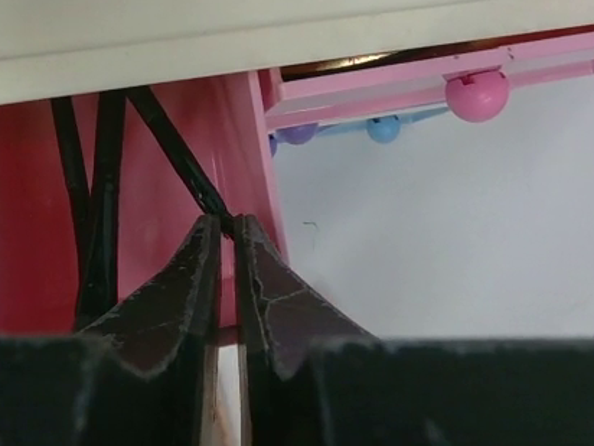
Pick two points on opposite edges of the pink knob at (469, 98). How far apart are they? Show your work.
True size ≈ 1.8 cm
Endpoints: (448, 102), (509, 92)
Apparent size = √((509 - 448)² + (102 - 92)²) = 62 px
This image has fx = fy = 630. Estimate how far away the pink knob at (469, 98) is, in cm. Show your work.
Distance from the camera = focal length × true size / apparent size = 630 × 1.8 / 62 = 18.3 cm
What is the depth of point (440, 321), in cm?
39.4
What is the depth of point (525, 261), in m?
0.407
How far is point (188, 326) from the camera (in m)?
0.081
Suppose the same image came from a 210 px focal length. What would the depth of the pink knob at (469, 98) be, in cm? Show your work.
Distance from the camera = focal length × true size / apparent size = 210 × 1.8 / 62 = 6.1 cm
